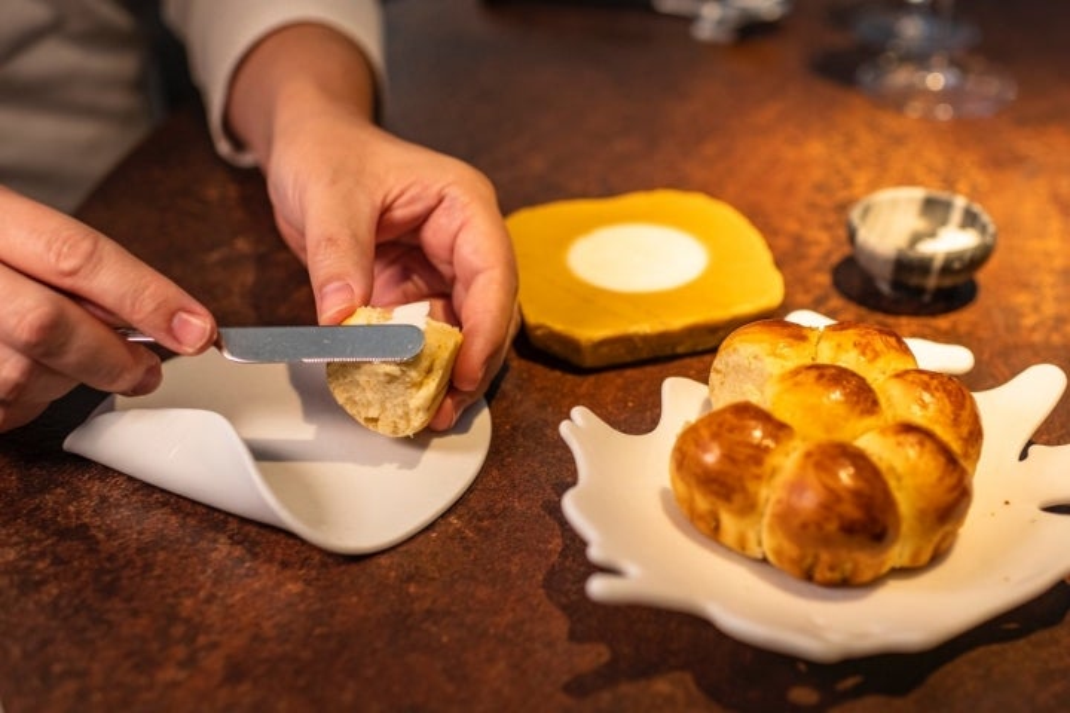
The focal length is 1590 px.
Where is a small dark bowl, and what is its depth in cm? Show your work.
Position in the image: (919, 238)
Opposite edges: (849, 235), (994, 244)
Apparent span = sqrt((994 - 849)^2 + (244 - 235)^2) = 145 px
Actual span: about 7.0 cm
Depth = focal length * actual span / apparent span = 1590 * 7.0 / 145 = 76.8 cm
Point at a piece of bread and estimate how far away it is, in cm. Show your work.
Position in the image: (828, 453)
Opposite edges: (679, 435), (971, 471)
Apparent span = sqrt((971 - 679)^2 + (471 - 435)^2) = 294 px
Actual span: about 10.4 cm
Depth = focal length * actual span / apparent span = 1590 * 10.4 / 294 = 56.2 cm
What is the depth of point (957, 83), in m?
0.98
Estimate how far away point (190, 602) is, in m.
0.59
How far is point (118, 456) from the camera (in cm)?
63.3
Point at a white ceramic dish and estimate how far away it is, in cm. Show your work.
Position in the image: (284, 452)
Opposite edges: (91, 416), (465, 487)
Apparent span = sqrt((465 - 91)^2 + (487 - 416)^2) = 381 px
Actual span: about 15.2 cm
Depth = focal length * actual span / apparent span = 1590 * 15.2 / 381 = 63.4 cm
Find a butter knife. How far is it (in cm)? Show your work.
Position in the image: (312, 342)
Opposite edges: (116, 330), (422, 342)
Apparent span = sqrt((422 - 116)^2 + (342 - 330)^2) = 306 px
Actual span: about 11.9 cm
Depth = focal length * actual span / apparent span = 1590 * 11.9 / 306 = 61.8 cm
